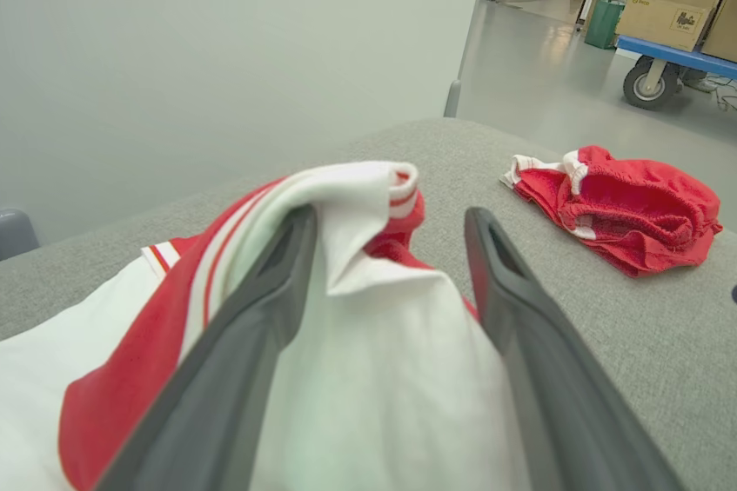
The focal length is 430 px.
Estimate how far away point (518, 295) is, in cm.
7.6
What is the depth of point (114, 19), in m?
0.458
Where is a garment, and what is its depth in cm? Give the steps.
Position in the image: (633, 207)
Opposite edges: (585, 244), (641, 159)
Size in pixels = sqrt((641 - 585)**2 + (244 - 159)**2) = 102 px
Real size ~ 8.2 cm
Depth = focal length * real size / size in pixels = 430 * 8.2 / 102 = 34.6 cm
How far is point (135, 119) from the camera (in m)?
0.524
